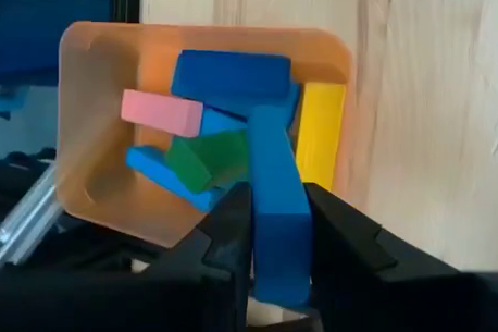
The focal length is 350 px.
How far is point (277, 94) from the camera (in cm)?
20.4
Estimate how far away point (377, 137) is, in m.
0.215
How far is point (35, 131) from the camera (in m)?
1.548
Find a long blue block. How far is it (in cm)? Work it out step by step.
Pixel: (283, 243)
Opposite edges: (254, 206), (308, 204)
Size in pixels = √((308 − 254)² + (206 − 204)²) = 54 px
Actual size ≈ 1.3 cm
Depth = focal length × actual size / size in pixels = 350 × 1.3 / 54 = 8.4 cm
